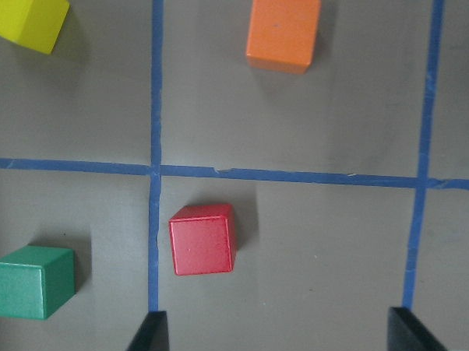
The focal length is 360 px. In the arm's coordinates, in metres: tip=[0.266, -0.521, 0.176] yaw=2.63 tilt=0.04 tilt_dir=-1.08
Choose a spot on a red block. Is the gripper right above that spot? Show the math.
Red block: pixel (201, 229)
Spot straight below the gripper: (268, 230)
Offset right in the picture ~ -0.056 m
Offset up in the picture ~ 0.011 m
Picture right, in the arm's axes = (cos(yaw), sin(yaw)) = (cos(2.63), sin(2.63)) = (-0.872, 0.490)
Picture up, in the arm's axes = (-sin(yaw), cos(yaw)) = (-0.490, -0.872)
Move = offset right * picture right + offset up * picture up = -0.056 * (-0.872, 0.490) + 0.011 * (-0.490, -0.872) = (0.043, -0.037) m
Target = tip + move = (0.266, -0.521) + (0.043, -0.037) = (0.309, -0.558) m
Distance to move = sqrt(0.043**2 + (-0.037)**2) = 0.057 m
Lined up (within 0.02 m)? 0.057 >= 0.02, so no
